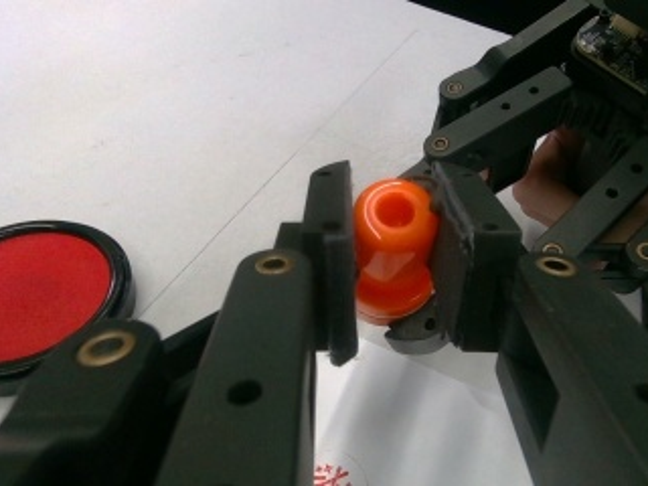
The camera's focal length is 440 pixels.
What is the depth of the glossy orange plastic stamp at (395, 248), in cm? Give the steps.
Real size ~ 3.5 cm
Endpoints: (395, 179), (395, 318)
Size in the image = 318 - 179 = 139 px
Distance = focal length * real size / size in the image = 440 * 3.5 / 139 = 11.1 cm
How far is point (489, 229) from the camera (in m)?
0.083
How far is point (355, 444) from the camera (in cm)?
15.5
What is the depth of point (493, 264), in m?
0.084
